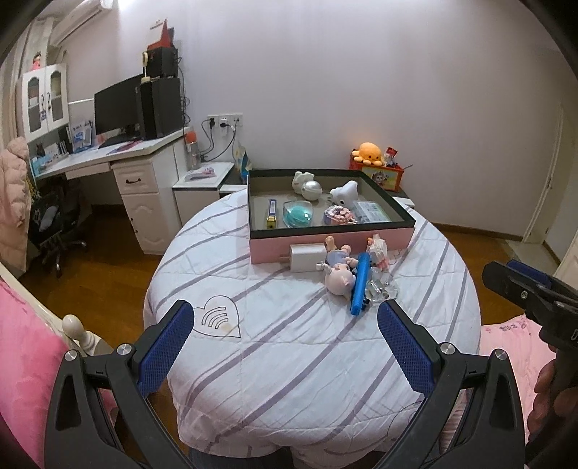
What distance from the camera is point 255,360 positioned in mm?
207

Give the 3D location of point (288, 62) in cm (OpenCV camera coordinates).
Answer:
(2.9, -106.1, 104.8)

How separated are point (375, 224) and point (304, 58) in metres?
1.279

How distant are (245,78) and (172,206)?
0.920 metres

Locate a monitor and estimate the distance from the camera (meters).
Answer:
(115, 104), 1.010 meters

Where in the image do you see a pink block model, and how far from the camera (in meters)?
(337, 216), 0.389 meters

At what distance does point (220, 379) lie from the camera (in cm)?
18.7

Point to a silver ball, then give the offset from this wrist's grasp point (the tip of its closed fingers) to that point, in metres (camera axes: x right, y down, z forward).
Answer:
(312, 189), offset (0.059, -0.134, 0.321)

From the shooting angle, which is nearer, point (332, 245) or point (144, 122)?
point (332, 245)

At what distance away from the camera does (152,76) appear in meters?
0.844

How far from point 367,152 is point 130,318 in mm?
1639

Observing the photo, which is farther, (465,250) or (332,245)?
(465,250)

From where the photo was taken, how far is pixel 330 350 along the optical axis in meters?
0.219

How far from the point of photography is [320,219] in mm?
420

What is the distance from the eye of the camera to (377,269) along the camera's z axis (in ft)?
0.983

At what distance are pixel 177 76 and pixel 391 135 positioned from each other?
4.866 ft

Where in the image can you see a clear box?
(370, 210)

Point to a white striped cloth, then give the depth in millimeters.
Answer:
[289, 342], 226 millimeters

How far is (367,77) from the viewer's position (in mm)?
1059

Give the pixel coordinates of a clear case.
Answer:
(298, 213)

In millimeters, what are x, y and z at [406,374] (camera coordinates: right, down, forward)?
(52, 58, 70)

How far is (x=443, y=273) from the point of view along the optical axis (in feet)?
1.018

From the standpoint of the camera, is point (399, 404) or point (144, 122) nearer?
point (399, 404)
